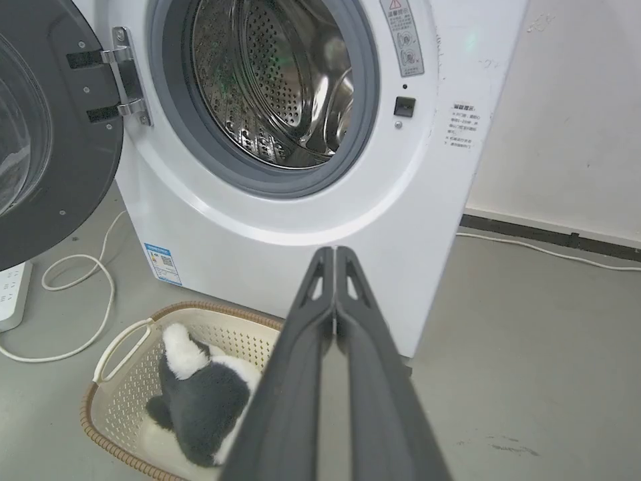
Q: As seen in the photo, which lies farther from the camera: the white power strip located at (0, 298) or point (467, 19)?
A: the white power strip located at (0, 298)
